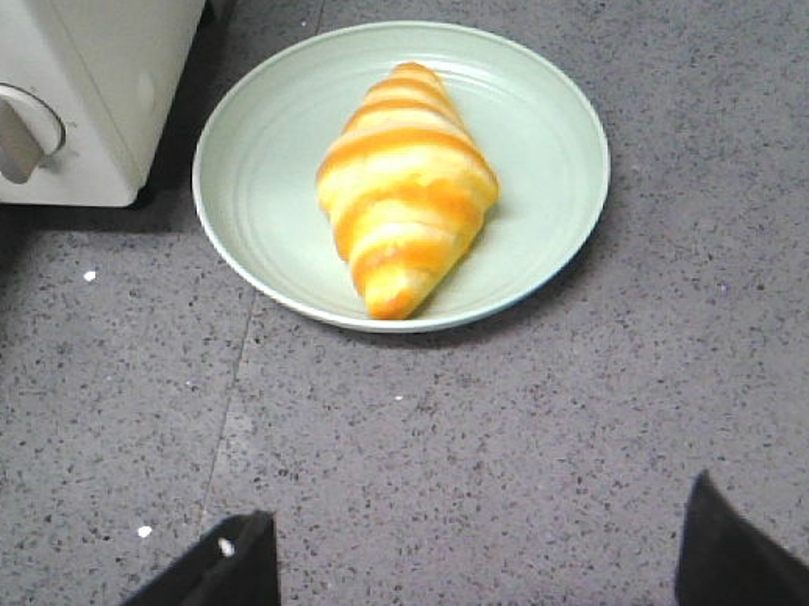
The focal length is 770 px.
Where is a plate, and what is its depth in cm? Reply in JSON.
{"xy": [267, 135], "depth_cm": 39.5}
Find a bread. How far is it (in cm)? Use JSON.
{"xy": [406, 185], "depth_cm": 33.0}
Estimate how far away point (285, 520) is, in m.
0.30
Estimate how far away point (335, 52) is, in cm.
41.2
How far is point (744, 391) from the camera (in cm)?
33.3
